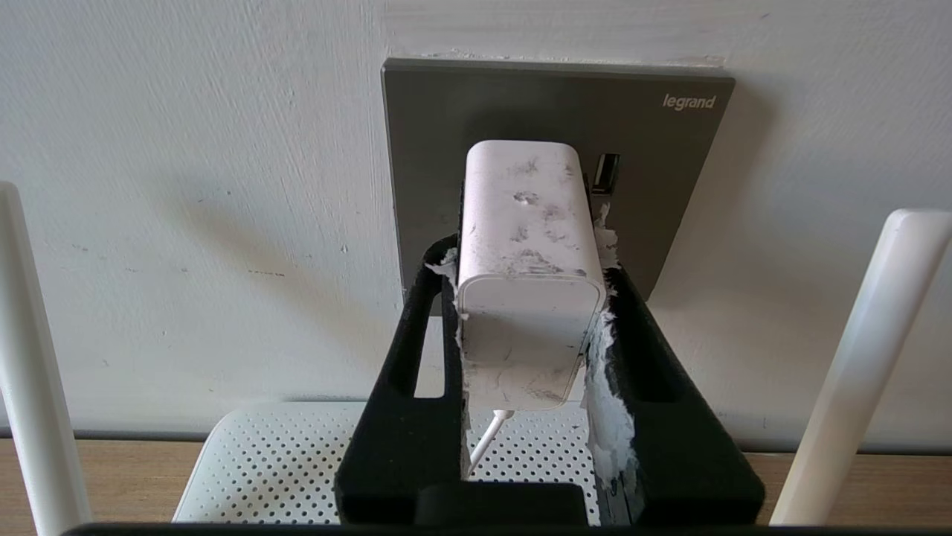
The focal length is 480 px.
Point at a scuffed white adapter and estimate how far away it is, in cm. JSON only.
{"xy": [530, 298], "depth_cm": 10.2}
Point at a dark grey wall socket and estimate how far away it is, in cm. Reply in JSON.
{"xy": [636, 116], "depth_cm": 12.4}
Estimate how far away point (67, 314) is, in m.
0.19
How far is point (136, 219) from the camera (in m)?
0.16
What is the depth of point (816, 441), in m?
0.14
